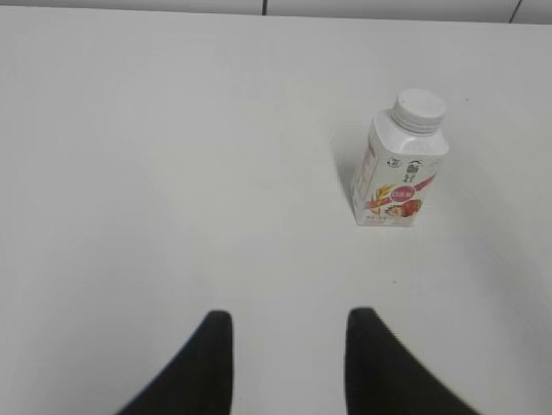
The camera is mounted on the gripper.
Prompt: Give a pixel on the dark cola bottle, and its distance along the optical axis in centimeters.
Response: Not in frame.

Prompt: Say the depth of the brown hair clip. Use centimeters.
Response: Not found.

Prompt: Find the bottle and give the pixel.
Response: (399,170)

